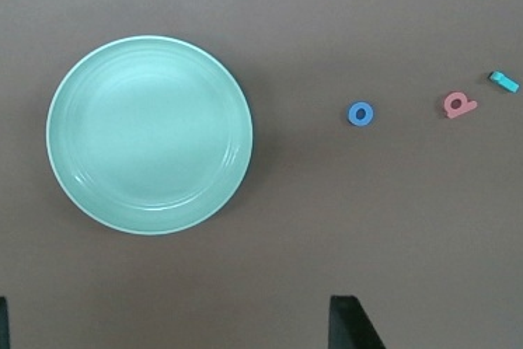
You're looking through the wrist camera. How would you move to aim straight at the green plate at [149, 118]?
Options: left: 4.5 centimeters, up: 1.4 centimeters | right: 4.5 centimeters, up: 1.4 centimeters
left: 4.5 centimeters, up: 1.4 centimeters
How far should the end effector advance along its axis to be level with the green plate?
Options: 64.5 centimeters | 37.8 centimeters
37.8 centimeters
